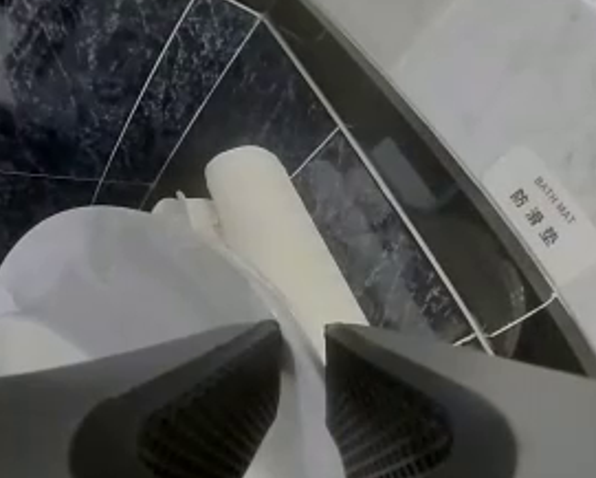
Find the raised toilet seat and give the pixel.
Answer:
(108,265)

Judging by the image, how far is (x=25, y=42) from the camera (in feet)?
0.928

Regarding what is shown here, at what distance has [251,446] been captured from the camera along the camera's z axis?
0.107 meters

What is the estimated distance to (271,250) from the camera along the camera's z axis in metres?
0.296

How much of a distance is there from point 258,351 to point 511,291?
0.218m

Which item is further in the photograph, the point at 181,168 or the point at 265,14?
the point at 181,168

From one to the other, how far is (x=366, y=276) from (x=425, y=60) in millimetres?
211

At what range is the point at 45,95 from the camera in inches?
14.20

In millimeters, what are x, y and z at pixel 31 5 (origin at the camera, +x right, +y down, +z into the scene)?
(-305, -240, 248)

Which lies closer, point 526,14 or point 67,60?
point 526,14

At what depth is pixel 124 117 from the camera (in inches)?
18.12

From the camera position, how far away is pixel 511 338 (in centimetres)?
23.8

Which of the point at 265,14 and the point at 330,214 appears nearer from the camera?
the point at 330,214

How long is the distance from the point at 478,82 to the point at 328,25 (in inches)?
7.49

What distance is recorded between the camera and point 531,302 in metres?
0.226

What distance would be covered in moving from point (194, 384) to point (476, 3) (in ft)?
1.062

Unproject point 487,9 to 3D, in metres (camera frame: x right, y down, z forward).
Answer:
(0.164, -0.184, 0.212)

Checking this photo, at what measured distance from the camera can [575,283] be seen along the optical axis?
0.669 ft
